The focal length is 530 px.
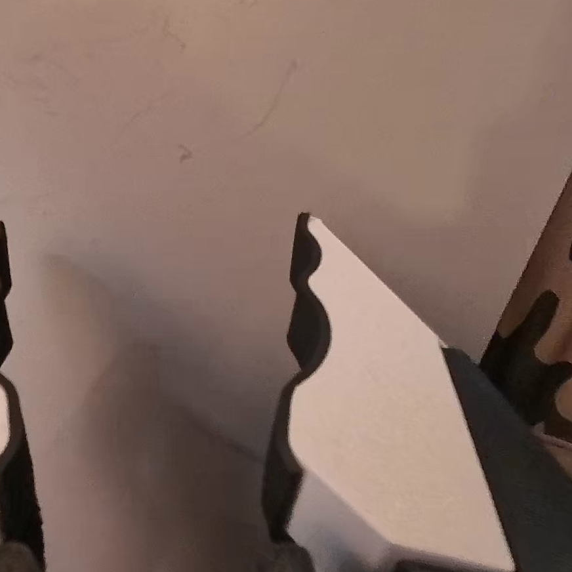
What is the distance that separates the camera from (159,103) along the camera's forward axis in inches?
6.75

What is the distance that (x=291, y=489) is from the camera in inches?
2.90

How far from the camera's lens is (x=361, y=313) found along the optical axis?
0.10 m

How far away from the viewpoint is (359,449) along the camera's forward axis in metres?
0.08

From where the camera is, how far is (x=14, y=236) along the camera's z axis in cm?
15.3

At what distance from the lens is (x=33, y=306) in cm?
15.2
